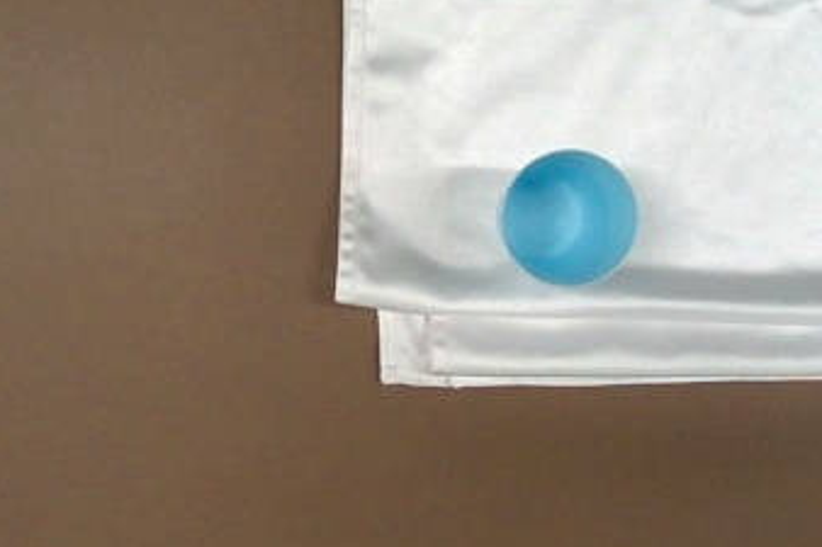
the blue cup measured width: 7.2 cm
